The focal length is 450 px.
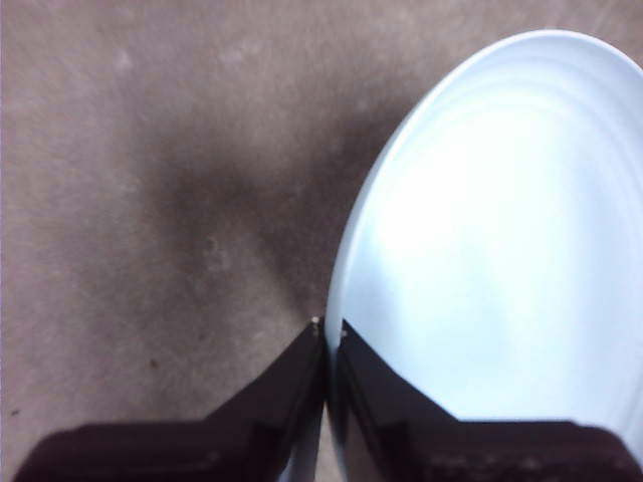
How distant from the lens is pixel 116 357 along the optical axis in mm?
255

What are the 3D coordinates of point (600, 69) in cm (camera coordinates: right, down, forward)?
(10.8, -6.9, 18.2)

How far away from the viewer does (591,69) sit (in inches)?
7.15

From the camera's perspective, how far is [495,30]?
0.35 metres

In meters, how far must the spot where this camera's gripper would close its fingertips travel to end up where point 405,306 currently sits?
0.05

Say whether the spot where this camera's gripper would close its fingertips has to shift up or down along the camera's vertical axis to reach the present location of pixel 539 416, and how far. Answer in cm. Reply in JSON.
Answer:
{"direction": "down", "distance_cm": 4.9}

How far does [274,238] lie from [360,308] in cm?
13.8

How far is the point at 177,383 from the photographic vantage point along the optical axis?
0.26 meters

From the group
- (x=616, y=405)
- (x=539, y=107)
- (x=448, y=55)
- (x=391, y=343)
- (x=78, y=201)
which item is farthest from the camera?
(x=448, y=55)

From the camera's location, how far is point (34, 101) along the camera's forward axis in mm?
293

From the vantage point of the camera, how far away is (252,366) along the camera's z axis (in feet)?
0.86

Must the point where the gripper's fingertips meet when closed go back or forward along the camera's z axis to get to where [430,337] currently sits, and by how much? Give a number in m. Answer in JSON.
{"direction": "forward", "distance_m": 0.044}

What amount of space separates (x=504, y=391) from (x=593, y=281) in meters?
0.07

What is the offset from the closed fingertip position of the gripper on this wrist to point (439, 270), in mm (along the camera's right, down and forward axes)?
(43, -16, 45)

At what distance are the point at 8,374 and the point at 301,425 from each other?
9.16 inches

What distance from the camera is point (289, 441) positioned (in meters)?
0.08

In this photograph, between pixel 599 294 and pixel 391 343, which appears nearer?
pixel 391 343

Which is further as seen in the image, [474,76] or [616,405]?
[616,405]

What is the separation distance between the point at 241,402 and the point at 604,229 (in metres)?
0.20

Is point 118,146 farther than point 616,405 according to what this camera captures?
Yes

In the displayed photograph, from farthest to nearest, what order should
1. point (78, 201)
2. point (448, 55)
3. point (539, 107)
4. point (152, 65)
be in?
1. point (448, 55)
2. point (152, 65)
3. point (78, 201)
4. point (539, 107)

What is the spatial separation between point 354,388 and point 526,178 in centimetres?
14.2

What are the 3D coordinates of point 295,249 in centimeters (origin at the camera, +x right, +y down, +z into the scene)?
(-2.1, 0.5, 28.2)

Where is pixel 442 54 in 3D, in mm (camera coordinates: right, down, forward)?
(84, -139, 340)

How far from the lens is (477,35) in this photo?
0.35 metres

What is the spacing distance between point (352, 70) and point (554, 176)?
0.579ft

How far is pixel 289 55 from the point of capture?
0.32 m
